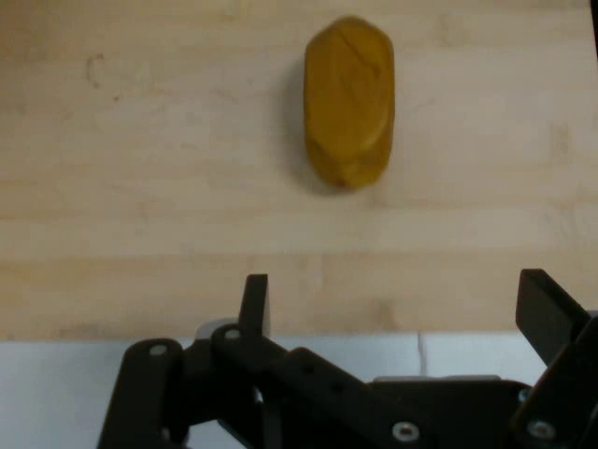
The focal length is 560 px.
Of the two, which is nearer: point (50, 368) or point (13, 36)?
point (50, 368)

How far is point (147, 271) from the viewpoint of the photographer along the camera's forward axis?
0.304m

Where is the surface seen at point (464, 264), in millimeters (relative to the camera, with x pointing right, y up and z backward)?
(88, -22, -301)

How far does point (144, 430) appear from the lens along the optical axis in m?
0.101

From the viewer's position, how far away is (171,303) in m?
0.299

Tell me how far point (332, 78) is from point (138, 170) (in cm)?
12.0

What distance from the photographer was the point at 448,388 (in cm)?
11.5

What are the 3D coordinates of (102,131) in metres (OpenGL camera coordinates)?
(-0.112, 0.053, -0.324)

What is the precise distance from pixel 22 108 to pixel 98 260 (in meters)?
0.102

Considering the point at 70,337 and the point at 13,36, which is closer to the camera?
the point at 70,337

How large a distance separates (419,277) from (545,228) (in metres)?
0.073

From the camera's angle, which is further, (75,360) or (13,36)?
(13,36)

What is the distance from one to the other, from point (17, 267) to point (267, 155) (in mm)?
147

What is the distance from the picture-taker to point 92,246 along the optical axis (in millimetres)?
307

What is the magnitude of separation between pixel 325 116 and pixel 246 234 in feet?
0.254

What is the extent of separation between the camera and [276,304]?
0.297 meters

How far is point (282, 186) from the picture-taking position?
1.033 feet

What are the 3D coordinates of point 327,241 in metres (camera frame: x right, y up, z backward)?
(0.015, -0.010, -0.306)

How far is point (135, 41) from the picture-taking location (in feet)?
1.105

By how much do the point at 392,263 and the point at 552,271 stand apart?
8.4 centimetres

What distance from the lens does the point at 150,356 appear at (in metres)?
0.126
